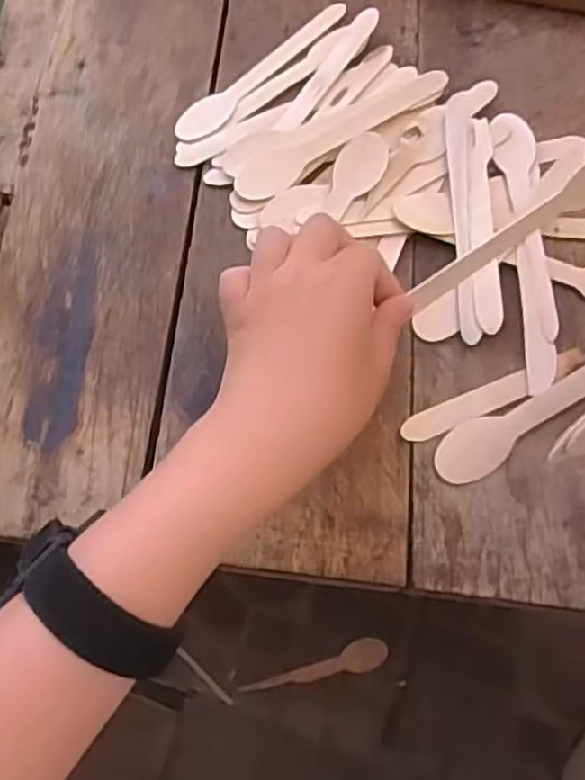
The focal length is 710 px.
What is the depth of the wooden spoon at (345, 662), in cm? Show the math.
Edge pixels: (246, 692), (378, 638)
Real size parallel to the image plane ≈ 13.8 cm
Apparent size = √((378 − 246)² + (692 − 638)²) = 143 px
Depth = focal length × real size ÷ apparent size = 710 × 13.8 ÷ 143 = 68.5 cm
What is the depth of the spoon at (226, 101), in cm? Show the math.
Edge pixels: (176, 137), (343, 15)
Real size parallel to the image plane ≈ 14.0 cm
Apparent size = √((343 − 176)² + (137 − 15)²) = 207 px
Depth = focal length × real size ÷ apparent size = 710 × 14.0 ÷ 207 = 48.0 cm
